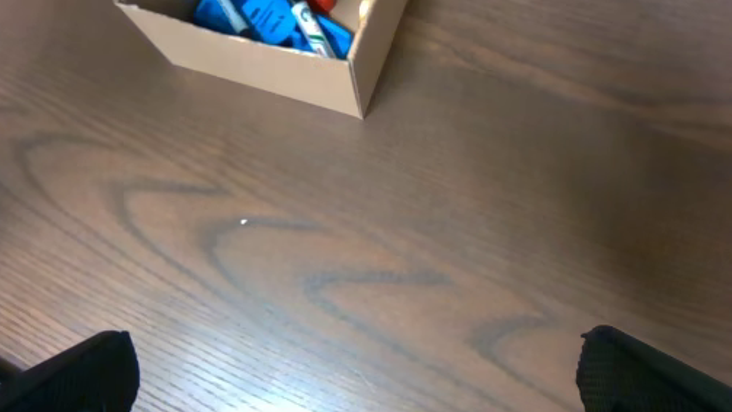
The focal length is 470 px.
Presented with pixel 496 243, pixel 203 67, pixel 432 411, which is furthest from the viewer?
pixel 203 67

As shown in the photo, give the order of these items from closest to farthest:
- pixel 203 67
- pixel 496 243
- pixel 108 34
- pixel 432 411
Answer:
pixel 432 411 → pixel 496 243 → pixel 203 67 → pixel 108 34

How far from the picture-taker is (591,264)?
37.1 cm

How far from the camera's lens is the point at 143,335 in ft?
1.26

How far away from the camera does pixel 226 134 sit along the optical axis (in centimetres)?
41.7

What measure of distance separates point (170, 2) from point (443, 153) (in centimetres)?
27.2

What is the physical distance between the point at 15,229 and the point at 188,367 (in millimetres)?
208

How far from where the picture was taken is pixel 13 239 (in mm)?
411

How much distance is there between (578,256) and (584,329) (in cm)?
5.5

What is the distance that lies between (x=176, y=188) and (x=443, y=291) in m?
0.24

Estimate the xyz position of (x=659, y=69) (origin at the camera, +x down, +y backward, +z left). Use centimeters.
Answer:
(-11.6, -40.2, -25.0)

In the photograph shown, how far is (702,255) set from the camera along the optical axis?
1.203ft

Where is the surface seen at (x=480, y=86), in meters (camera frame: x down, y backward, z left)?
(-0.104, -0.410, -0.100)

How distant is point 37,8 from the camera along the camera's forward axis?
46.3 cm

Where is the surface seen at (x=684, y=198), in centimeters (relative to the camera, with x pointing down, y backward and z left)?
(-0.6, -37.7, -25.1)

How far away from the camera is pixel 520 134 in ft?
1.30

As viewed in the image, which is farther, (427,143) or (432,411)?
(427,143)

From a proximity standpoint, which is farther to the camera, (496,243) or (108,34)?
(108,34)

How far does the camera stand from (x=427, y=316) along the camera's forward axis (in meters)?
0.37

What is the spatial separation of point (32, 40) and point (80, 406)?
20.27 inches

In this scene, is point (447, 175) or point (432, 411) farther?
point (447, 175)

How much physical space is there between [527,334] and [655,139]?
7.55 inches

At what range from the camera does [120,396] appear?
0.296ft
